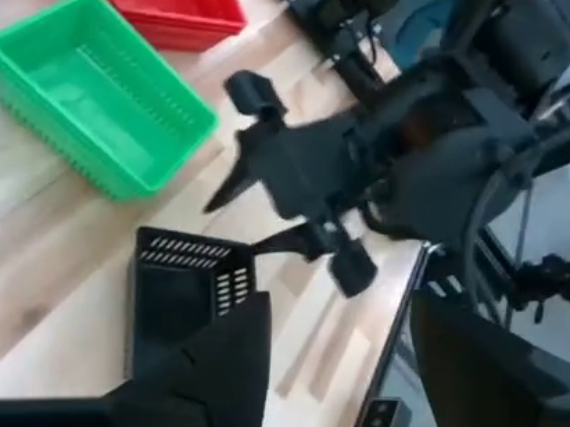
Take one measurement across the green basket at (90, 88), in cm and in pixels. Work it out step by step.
Actual size ≈ 12.2 cm
Opposite edges: (47, 141), (147, 42)
Size in pixels = √((147 − 47)² + (141 − 42)²) = 141 px
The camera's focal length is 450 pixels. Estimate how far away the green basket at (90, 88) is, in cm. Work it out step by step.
Distance = focal length × actual size / size in pixels = 450 × 12.2 / 141 = 38.9 cm
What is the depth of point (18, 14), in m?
0.40
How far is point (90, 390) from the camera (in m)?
0.35
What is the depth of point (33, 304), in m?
0.34
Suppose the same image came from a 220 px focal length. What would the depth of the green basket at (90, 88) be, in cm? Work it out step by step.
Distance = focal length × actual size / size in pixels = 220 × 12.2 / 141 = 19.0 cm
